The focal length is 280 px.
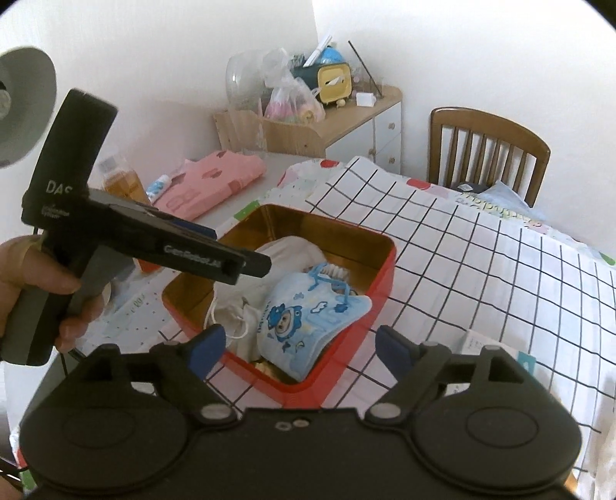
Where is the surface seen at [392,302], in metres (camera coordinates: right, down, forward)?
(0.099, 0.044, 0.302)

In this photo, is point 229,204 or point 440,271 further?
point 229,204

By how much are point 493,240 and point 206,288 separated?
392 millimetres

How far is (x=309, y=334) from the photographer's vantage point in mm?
213

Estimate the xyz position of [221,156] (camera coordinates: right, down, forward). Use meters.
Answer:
(-0.186, -0.245, 0.612)

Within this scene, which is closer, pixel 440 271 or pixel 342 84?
pixel 440 271

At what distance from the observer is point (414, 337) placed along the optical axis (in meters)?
0.27

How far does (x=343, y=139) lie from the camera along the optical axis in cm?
65.4

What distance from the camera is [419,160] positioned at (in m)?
1.07

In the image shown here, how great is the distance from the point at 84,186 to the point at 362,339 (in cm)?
25.9

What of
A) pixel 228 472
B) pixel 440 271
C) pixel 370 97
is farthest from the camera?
pixel 370 97

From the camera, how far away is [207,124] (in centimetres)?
71.6

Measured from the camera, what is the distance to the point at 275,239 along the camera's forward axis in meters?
0.40

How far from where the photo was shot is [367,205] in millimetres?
437

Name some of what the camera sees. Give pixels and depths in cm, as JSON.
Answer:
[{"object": "white cloth", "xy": [293, 250], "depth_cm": 31.4}, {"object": "tin", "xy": [385, 277], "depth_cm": 26.8}, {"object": "pouch", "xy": [308, 319], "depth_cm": 22.4}]

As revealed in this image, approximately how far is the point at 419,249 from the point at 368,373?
185mm

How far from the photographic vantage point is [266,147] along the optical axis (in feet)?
2.11

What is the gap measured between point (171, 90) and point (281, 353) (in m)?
0.70
